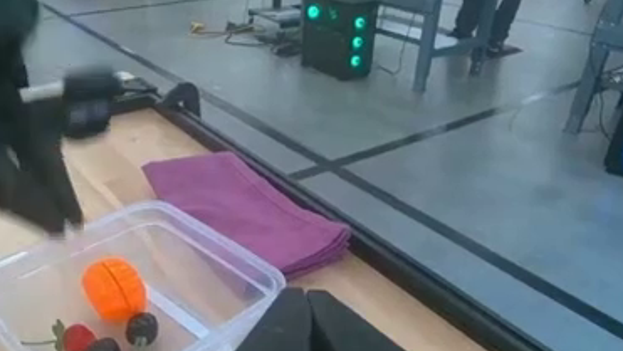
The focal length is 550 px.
Could you tell me whether the orange ball at column 116, row 286 would fit into a gap 1.1 inches wide? True or false?
false
distance from camera to the orange ball at column 116, row 286? Report lengths in inches. Reply in plain English.
The orange ball at column 116, row 286 appears at a camera distance of 16.2 inches.
